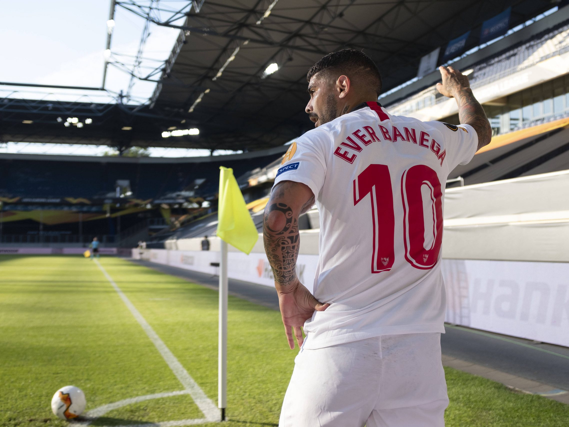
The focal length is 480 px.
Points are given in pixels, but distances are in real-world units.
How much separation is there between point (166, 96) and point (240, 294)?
89.6 ft

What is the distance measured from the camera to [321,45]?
83.3 feet

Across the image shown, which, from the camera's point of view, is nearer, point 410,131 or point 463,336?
point 410,131

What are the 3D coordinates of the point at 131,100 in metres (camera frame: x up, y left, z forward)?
(8.95, 12.17, 38.45)

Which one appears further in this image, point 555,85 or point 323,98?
point 555,85

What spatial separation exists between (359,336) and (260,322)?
6978 mm

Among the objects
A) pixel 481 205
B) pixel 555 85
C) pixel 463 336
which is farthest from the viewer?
pixel 555 85

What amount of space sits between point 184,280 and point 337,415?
1658cm

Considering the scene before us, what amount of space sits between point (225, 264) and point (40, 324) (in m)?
5.39

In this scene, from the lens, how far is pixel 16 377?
189 inches

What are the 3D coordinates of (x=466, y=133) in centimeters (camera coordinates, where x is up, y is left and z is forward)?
(32, -74, 195)

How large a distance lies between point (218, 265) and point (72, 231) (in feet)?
137

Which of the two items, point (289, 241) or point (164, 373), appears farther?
point (164, 373)

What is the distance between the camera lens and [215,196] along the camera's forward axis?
152ft

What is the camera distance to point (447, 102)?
19.1 metres

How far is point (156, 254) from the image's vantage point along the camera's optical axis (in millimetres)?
33016

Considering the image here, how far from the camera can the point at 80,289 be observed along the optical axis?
1365 centimetres

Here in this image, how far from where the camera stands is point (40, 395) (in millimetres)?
4253

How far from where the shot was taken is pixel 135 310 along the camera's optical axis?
9.81 m

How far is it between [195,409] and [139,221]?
2106 inches

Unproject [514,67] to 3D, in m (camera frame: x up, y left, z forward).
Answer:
(4.98, -7.87, 16.39)

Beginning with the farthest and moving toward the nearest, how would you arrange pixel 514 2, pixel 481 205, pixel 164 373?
pixel 514 2 → pixel 481 205 → pixel 164 373

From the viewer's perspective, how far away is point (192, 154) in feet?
180
